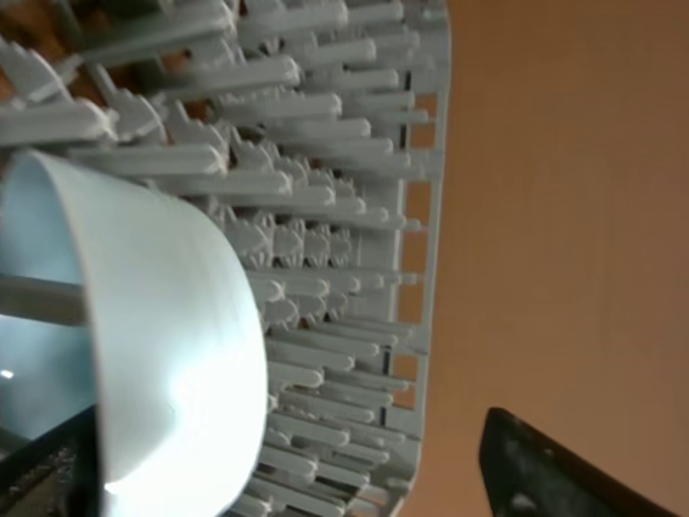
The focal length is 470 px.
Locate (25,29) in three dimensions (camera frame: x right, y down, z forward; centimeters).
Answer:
(-13.4, -9.7, 18.1)

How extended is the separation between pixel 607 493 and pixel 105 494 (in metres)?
0.081

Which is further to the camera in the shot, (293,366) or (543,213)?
(543,213)

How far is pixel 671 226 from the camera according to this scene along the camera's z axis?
0.499 metres

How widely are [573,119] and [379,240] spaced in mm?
245

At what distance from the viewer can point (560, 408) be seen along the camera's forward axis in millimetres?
530

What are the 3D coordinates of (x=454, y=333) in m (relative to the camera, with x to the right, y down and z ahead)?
(0.127, 0.088, 0.562)

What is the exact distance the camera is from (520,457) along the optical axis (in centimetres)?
8.0

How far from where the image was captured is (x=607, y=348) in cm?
51.6

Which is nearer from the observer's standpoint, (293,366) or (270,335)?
(293,366)

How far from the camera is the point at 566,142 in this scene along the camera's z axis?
1.732ft

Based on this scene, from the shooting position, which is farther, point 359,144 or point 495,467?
point 359,144

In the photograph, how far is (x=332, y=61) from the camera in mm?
321

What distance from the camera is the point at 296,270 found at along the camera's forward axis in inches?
14.67

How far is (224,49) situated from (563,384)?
0.480 meters

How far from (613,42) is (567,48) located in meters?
0.042

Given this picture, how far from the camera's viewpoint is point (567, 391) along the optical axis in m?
0.528

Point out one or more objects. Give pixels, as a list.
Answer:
- light blue bowl [137,352]
- grey dishwasher rack [330,187]
